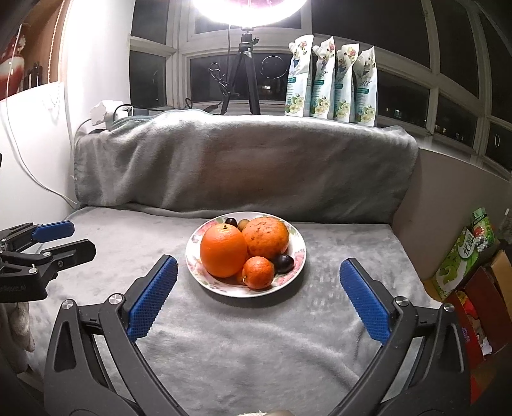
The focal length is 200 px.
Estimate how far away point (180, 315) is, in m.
0.207
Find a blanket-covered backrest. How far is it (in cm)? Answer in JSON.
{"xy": [243, 166], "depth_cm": 34.2}
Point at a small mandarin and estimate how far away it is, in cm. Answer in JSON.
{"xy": [258, 273], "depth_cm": 21.4}
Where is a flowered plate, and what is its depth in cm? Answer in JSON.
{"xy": [296, 256], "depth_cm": 27.4}
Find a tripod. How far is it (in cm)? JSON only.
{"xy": [251, 79], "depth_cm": 35.4}
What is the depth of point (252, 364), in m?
0.156
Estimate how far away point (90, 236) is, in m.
0.318
